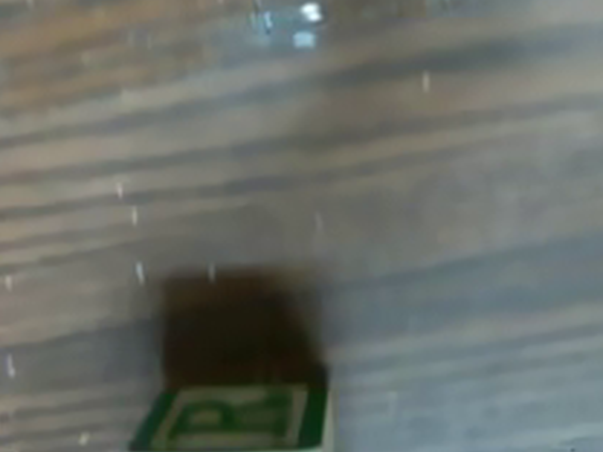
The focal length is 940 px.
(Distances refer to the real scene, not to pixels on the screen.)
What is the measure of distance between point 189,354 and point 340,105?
0.169 feet

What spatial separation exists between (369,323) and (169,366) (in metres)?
0.036

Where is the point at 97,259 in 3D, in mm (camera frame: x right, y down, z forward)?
(-36, 6, 165)

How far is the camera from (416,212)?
6.27 inches

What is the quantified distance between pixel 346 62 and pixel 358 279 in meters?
0.037

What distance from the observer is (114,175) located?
0.162 meters

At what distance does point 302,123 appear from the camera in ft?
0.517

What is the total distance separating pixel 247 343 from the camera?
0.166m

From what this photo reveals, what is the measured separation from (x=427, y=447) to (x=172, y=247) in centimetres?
5.7

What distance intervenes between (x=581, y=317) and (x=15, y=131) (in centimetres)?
10.2

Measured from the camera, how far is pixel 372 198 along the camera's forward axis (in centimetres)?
15.9

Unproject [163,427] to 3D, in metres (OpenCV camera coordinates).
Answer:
(-0.022, 0.032, 0.148)

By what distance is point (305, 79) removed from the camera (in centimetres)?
15.6

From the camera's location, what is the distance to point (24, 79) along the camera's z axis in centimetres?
16.0

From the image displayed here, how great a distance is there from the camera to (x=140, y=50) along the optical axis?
15.7 centimetres

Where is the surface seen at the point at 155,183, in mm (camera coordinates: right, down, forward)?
(-26, -7, 162)

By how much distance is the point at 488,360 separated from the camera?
163 millimetres

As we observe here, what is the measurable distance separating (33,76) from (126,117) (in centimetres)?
1.8
